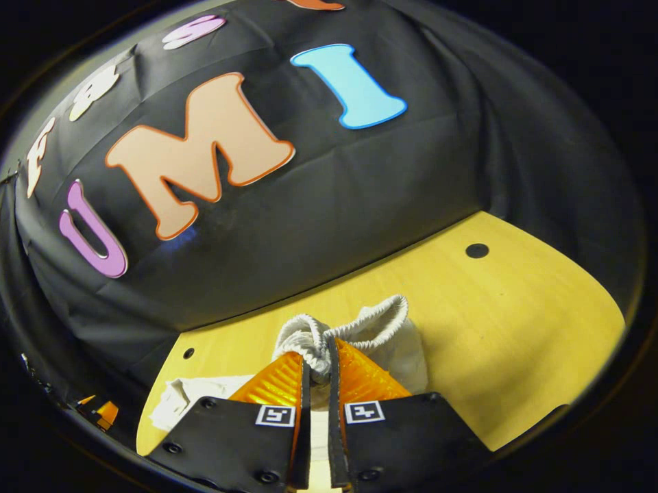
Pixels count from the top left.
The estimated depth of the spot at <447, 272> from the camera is 429 millimetres.
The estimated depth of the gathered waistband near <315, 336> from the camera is 135 millimetres.
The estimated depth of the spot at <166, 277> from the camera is 475 millimetres.
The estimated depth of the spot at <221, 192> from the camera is 413 millimetres.
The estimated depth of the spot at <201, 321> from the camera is 593 millimetres.
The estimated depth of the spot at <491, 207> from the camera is 550 millimetres.
